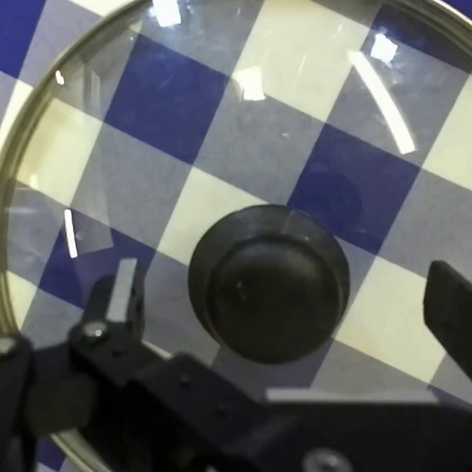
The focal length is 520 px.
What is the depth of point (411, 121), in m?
0.212
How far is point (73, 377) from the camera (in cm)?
11.1
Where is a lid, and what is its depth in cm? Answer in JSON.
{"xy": [289, 88], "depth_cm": 21.6}
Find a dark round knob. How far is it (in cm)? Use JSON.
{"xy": [267, 272], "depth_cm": 17.2}
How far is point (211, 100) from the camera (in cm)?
22.0
